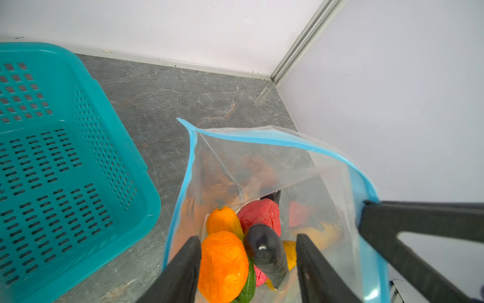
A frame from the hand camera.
How would the fingertips need to move, in inches along the camera axes x right, y down, z forward, to reach the dark eggplant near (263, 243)? Give x, y, z.

[0.8, 1.8, 3.6]

